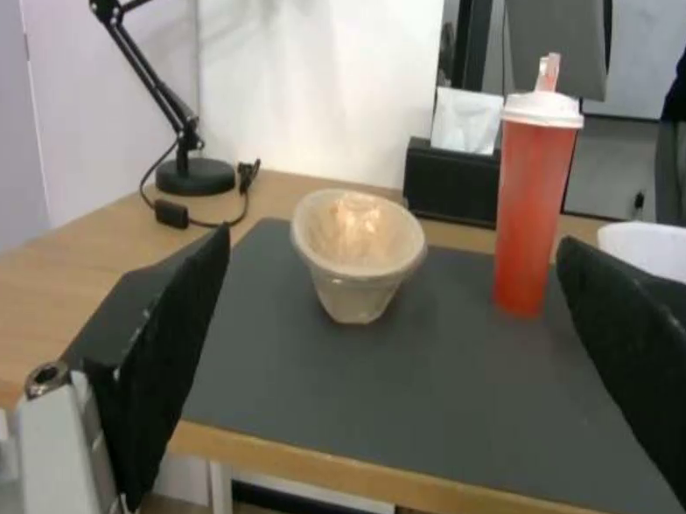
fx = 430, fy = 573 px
<question>Estimate the distance between the camera and the beige pulp bowl at pixel (358, 251).</question>
<answer>approximately 55.1 cm</answer>
<question>Estimate the distance between the camera and the surface at (613, 349).</question>
<answer>approximately 10.1 cm</answer>
<question>Estimate the distance between the camera and the surface at (516, 215).</question>
<answer>approximately 46.2 cm</answer>
<question>Estimate the distance between the camera and the surface at (402, 19).</question>
<answer>approximately 84.8 cm</answer>
<question>Estimate the distance between the camera and the surface at (647, 52).</question>
<answer>approximately 238.8 cm</answer>
<question>Estimate the distance between the camera and the surface at (71, 152).</question>
<answer>approximately 102.8 cm</answer>
